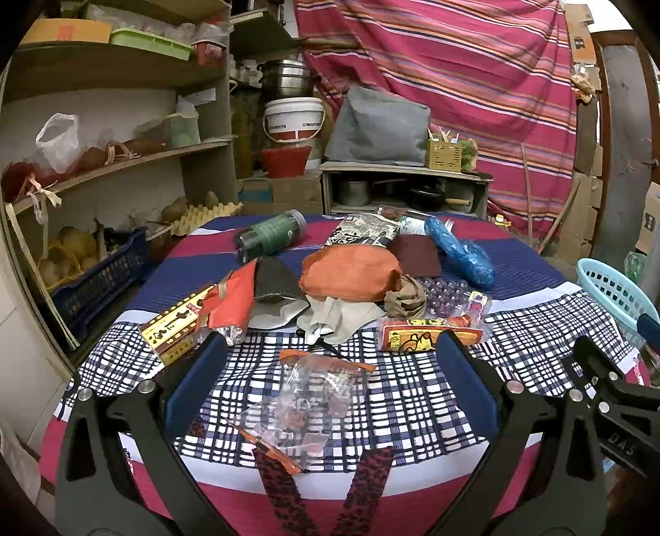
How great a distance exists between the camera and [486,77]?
3.179 ft

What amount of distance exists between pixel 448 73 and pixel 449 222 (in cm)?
126.0

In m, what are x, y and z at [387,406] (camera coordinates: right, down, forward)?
(0.045, 0.114, 0.175)

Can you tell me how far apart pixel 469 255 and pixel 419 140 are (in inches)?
33.78

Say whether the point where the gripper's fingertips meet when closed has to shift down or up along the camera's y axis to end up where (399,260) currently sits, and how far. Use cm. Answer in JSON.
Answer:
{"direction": "up", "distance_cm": 3.8}

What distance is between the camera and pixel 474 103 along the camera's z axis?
107.0cm

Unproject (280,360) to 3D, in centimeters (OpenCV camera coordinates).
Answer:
(-4.3, 8.5, 20.8)

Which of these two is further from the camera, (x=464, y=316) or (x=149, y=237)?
(x=149, y=237)

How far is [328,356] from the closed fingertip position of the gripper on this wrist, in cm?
10.5

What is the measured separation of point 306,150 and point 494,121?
1133 millimetres

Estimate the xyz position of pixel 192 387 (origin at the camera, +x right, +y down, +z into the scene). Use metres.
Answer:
(-0.047, 0.043, 0.070)

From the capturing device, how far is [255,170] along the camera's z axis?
117.9 centimetres

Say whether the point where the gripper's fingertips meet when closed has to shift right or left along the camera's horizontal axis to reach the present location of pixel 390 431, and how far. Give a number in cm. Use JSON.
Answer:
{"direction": "right", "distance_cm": 4.5}

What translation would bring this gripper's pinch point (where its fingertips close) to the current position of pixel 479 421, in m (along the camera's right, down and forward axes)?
(0.047, 0.015, -0.073)

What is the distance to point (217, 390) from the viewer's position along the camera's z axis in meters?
0.185

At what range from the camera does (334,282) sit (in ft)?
0.940

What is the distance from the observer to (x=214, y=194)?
0.912m

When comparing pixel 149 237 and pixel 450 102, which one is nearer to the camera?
pixel 149 237

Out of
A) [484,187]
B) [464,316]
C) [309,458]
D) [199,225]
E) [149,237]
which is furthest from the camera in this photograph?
[484,187]

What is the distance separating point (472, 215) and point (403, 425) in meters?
1.126

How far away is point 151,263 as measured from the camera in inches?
21.08

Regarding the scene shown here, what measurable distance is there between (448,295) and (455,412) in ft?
0.505

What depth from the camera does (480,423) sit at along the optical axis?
5.7 centimetres

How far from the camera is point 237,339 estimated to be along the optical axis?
21.0cm

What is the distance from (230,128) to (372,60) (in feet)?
2.846

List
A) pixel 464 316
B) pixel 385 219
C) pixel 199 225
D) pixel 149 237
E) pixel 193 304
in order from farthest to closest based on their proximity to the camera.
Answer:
pixel 199 225
pixel 149 237
pixel 385 219
pixel 193 304
pixel 464 316

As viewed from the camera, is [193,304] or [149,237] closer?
[193,304]
